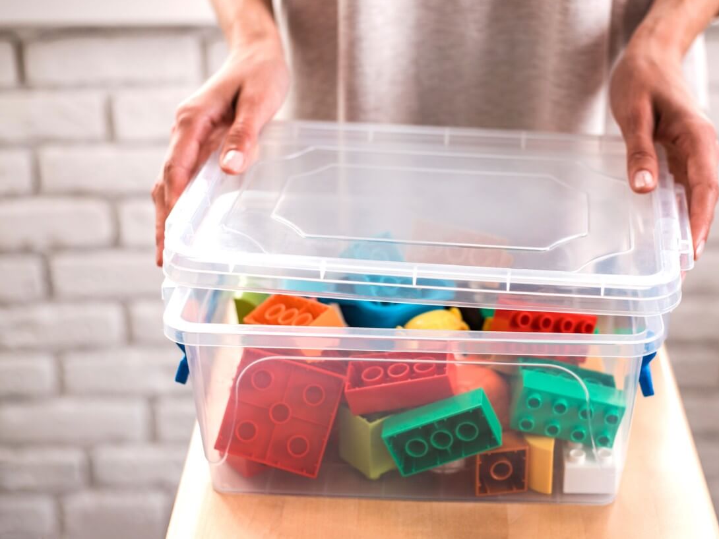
Is the clear plastic storage box's width bigger than 0.4 m? True or false?
Answer: false
What's the grasp width for the red toy brick at pixel (280, 413) in meters?
Answer: roughly 0.061 m
If you measured the transparent lid with a tape, what would you get along its longest side in meters?
Answer: Best guess, 0.307 m.
The blue toy brick at pixel (389, 307): how long in meters?
Answer: 0.077 m end to end.
How far back from the lens is the red toy brick at pixel (280, 413) in meters?
Answer: Depth: 0.709 m.
What is the longest dimension of the teal toy brick at pixel (442, 432) in meters?
Answer: Probably 0.062 m.
